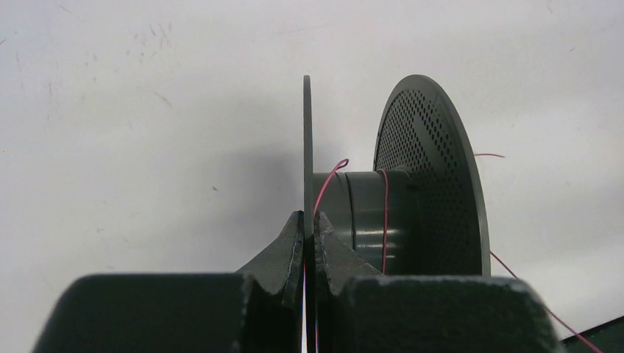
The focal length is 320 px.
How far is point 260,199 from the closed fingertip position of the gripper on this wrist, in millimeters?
220

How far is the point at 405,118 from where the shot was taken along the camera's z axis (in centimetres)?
18.9

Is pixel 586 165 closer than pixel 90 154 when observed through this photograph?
No

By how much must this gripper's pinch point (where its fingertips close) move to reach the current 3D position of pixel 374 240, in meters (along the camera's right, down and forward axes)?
(0.031, 0.012, 0.018)

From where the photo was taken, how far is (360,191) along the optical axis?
181 millimetres

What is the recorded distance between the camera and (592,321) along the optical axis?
14.98 inches

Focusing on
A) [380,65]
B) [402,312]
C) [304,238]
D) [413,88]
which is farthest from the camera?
[380,65]

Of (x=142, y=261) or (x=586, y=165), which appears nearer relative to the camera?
(x=142, y=261)

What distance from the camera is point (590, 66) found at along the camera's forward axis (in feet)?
1.493

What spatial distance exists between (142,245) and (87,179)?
0.316 feet

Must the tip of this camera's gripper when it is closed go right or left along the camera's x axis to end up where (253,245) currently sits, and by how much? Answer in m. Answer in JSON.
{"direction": "left", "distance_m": 0.068}

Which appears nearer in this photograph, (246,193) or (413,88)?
(413,88)

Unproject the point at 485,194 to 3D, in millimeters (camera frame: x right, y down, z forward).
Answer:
(209, 16, 394)

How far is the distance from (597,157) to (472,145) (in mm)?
184

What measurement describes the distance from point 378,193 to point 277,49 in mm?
294

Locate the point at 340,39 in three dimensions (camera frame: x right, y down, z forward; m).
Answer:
(0.030, -0.186, 0.413)

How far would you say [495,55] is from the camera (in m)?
0.438

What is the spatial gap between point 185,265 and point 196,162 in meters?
0.113

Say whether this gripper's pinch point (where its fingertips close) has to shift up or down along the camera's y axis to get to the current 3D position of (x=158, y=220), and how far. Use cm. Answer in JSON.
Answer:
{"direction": "down", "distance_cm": 2.3}

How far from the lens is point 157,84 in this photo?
37.3 cm

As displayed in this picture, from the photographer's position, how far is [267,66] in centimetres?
39.4

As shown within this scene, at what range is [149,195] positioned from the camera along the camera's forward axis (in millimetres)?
346

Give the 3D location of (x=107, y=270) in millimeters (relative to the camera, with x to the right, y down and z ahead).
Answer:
(-218, 92, 327)

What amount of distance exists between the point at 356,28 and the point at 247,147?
0.711ft

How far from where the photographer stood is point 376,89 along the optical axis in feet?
1.327

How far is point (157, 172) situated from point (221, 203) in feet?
0.258

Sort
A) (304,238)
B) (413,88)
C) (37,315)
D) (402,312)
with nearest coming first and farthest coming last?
(402,312) < (304,238) < (413,88) < (37,315)
